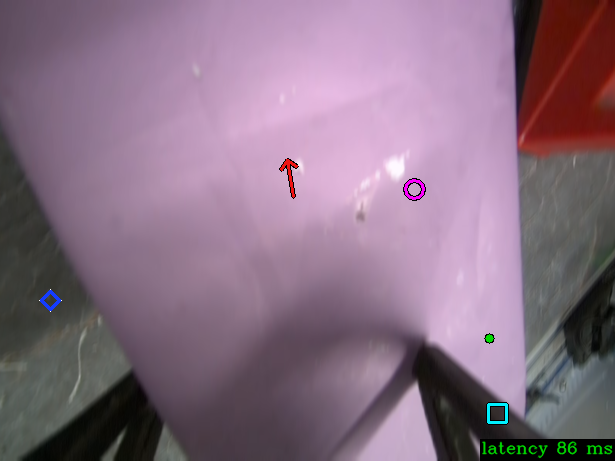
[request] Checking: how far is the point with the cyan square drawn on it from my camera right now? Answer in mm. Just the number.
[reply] 68
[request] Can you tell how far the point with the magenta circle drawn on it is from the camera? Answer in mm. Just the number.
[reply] 68
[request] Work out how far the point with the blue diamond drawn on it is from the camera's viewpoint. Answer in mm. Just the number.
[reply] 105
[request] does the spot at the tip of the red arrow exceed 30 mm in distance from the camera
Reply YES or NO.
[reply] YES.
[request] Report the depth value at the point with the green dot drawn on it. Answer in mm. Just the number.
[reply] 109
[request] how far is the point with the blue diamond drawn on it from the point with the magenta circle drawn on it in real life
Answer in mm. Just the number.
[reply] 146
